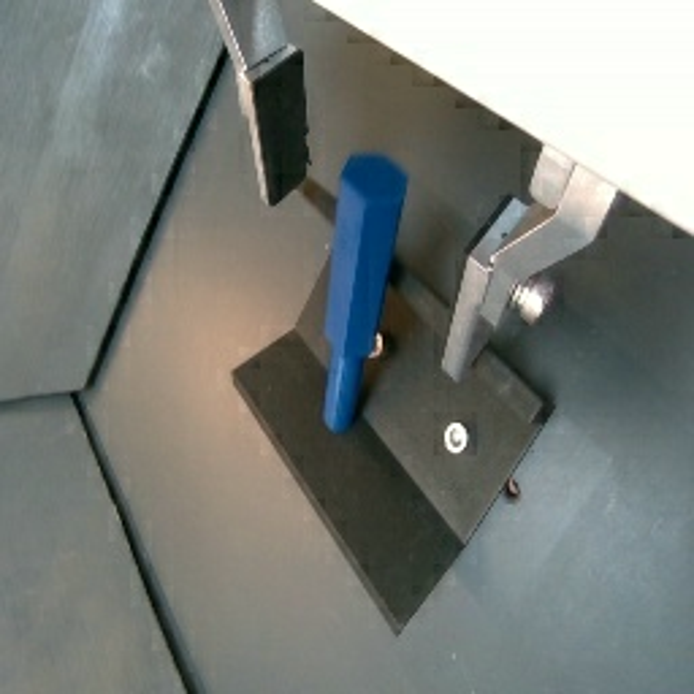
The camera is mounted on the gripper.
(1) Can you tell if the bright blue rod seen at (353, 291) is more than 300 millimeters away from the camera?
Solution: no
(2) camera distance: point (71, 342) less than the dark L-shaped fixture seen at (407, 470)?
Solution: no
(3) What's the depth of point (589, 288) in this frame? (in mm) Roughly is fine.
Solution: 168 millimeters
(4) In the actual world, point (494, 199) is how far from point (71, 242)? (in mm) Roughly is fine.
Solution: 295 millimeters
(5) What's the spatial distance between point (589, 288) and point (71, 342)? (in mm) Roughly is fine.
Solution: 352 millimeters
